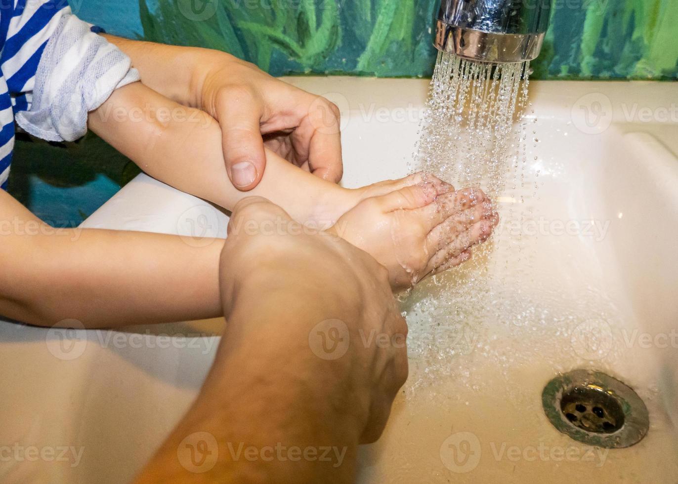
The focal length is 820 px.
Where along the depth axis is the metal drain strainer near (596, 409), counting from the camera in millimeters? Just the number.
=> 525
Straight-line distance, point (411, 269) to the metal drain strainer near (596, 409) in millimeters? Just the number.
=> 154
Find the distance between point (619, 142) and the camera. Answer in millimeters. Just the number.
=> 584
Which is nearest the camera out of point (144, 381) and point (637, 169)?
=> point (144, 381)
